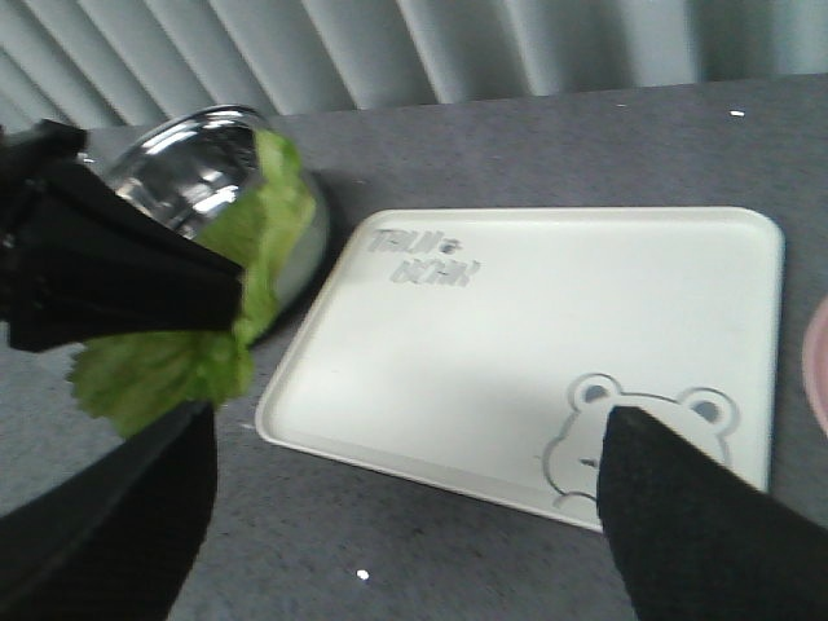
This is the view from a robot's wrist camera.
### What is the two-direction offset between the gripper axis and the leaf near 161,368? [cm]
Left by 9.8 centimetres; down by 4.8 centimetres

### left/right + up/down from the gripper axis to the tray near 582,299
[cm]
Right by 13.6 centimetres; down by 11.5 centimetres

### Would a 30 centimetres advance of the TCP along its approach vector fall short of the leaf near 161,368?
No

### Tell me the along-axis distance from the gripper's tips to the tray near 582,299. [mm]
360 millimetres

